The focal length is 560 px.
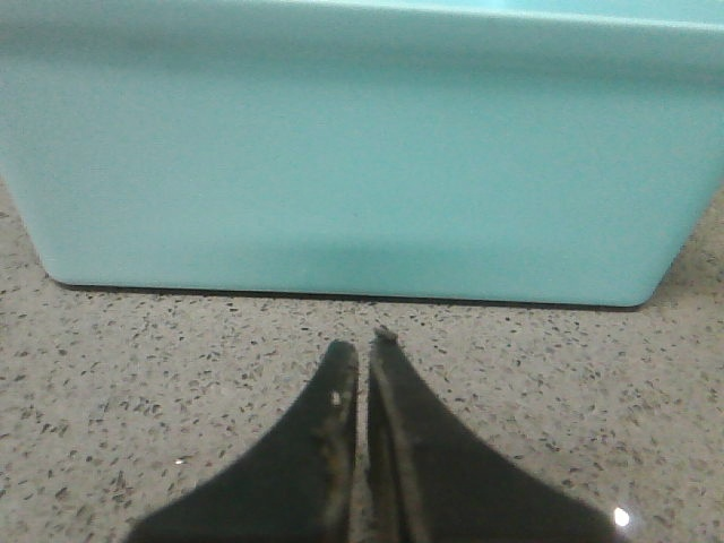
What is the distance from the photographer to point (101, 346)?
0.177 metres

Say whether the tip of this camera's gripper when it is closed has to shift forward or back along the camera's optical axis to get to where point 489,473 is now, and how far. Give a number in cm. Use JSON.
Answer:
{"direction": "back", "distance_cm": 5.2}

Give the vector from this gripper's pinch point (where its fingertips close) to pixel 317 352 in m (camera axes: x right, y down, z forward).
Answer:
(-0.014, 0.001, 0.065)

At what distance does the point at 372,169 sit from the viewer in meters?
0.164

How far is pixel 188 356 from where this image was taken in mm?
176

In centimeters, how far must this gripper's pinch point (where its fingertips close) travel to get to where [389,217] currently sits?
7.4

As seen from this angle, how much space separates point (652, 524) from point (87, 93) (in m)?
0.184

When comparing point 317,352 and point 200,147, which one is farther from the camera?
point 317,352

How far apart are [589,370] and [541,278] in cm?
3.4

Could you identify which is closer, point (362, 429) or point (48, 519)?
point (362, 429)

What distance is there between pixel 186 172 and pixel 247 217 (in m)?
0.023

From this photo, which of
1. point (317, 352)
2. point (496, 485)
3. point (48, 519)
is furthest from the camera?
point (317, 352)

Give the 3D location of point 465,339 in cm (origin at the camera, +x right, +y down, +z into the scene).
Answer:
(3.5, 3.1, 19.1)

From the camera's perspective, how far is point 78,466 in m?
0.144

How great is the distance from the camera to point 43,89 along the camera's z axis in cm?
14.7

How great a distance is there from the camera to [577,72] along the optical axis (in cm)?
14.7

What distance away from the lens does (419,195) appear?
0.170 m

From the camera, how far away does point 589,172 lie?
0.543 feet

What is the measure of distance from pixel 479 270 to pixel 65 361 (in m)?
0.135

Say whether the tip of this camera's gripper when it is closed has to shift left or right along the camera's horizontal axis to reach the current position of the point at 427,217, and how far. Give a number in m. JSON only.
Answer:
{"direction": "right", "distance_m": 0.021}

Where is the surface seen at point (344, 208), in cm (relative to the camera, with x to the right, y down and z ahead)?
(-0.6, -1.3, 17.3)

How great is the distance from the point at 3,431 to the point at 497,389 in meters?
0.140

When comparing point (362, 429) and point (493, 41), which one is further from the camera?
point (493, 41)

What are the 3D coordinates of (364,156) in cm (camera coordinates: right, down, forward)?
(0.1, -2.7, 16.1)

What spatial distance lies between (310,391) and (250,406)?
8.2 cm

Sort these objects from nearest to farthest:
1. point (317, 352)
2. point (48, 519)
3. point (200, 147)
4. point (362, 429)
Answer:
point (362, 429) → point (48, 519) → point (200, 147) → point (317, 352)

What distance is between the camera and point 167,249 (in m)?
0.183
